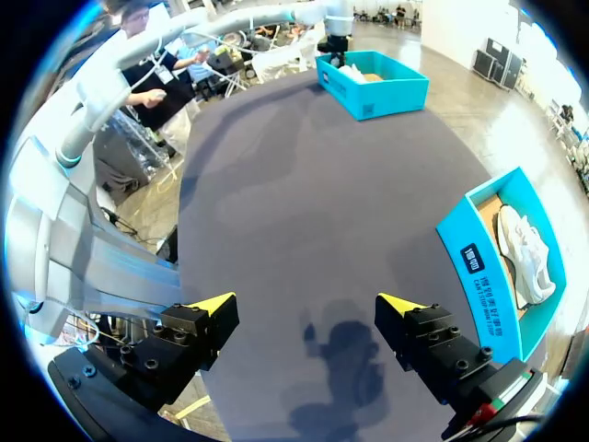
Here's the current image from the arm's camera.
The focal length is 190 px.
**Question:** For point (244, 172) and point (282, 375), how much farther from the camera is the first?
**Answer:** 22.7cm

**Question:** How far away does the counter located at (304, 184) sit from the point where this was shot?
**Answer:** 47.8cm

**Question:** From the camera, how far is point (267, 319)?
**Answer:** 36.2cm

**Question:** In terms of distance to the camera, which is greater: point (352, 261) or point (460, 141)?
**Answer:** point (460, 141)

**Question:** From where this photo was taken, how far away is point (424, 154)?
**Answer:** 46.2cm

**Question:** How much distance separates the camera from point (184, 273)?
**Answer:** 43.3cm

